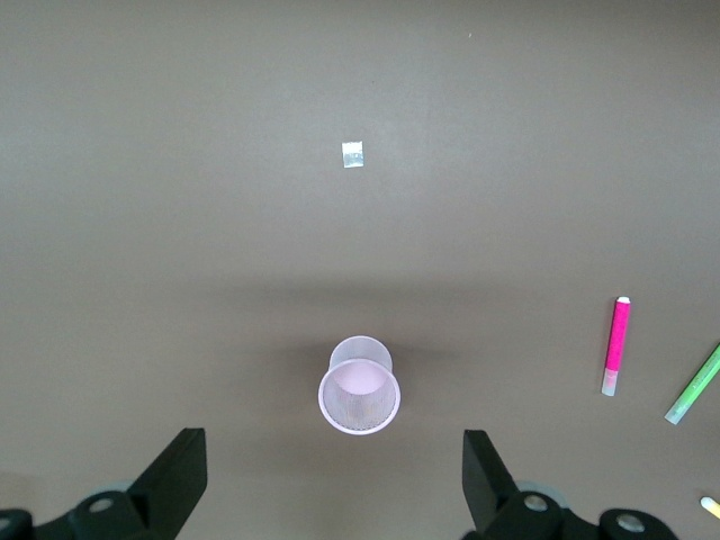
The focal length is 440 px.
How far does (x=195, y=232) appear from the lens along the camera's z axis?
1.781ft

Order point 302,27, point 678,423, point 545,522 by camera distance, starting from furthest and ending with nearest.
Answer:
point 678,423, point 302,27, point 545,522

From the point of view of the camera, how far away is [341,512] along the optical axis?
61.8cm

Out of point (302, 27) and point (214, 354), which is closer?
point (302, 27)

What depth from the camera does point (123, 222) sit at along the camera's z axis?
0.54m

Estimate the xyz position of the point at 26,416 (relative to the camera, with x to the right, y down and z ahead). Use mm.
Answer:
(-464, 195, 595)

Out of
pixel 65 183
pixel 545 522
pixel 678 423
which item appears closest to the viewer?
pixel 545 522

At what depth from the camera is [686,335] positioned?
0.56 metres

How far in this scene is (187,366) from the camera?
57.8 centimetres

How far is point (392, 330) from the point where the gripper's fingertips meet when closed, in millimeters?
403

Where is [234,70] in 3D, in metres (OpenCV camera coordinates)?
(-0.150, -0.239, 0.505)

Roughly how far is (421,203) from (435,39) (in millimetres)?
186

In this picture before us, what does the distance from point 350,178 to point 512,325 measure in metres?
0.28

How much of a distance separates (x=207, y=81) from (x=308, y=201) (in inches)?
7.15

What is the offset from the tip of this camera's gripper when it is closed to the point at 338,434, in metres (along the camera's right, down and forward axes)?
(-0.025, 0.156, 0.431)

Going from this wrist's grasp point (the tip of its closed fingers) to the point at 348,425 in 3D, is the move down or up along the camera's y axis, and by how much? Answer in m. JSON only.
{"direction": "down", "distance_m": 0.109}

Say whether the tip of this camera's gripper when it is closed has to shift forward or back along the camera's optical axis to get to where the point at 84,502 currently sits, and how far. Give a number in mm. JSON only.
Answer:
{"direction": "back", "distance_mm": 60}

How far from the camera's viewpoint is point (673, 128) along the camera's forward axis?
1.681 ft

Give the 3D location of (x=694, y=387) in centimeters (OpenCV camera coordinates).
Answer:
(43.5, 14.8, 56.7)

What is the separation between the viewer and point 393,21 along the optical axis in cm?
49.3

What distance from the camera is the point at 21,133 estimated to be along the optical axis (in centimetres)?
52.1

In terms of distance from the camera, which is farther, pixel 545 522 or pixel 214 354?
pixel 214 354

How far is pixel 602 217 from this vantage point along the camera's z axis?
0.53m

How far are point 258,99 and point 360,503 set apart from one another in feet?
1.82

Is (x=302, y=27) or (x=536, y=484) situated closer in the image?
(x=302, y=27)

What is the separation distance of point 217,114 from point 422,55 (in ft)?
0.82

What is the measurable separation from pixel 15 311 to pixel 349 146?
48.4 cm
